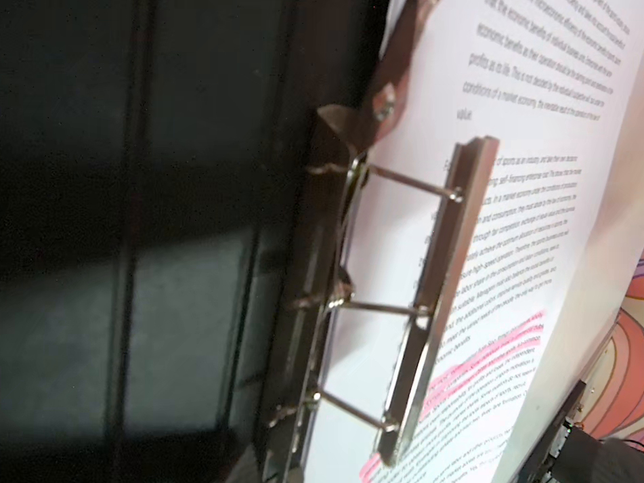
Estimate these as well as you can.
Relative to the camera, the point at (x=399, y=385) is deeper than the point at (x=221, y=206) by 2 centimeters.
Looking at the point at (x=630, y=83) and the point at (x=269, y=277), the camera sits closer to the point at (x=269, y=277).
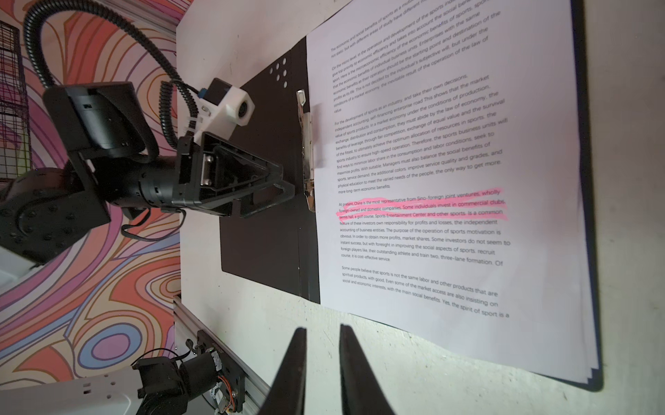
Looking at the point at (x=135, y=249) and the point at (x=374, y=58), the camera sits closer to the point at (x=374, y=58).
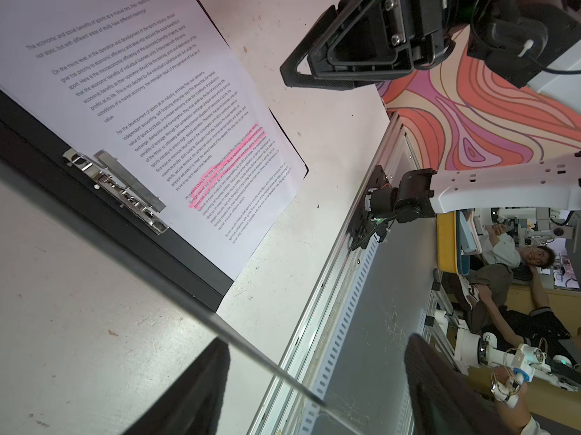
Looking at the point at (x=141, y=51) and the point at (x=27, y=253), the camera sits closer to the point at (x=27, y=253).
